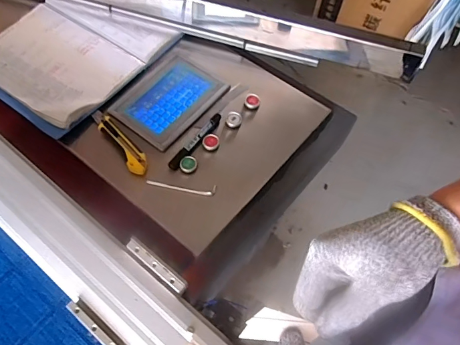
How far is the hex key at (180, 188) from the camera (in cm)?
65.5
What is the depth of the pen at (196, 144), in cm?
68.6
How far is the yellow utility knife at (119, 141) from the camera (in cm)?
68.8
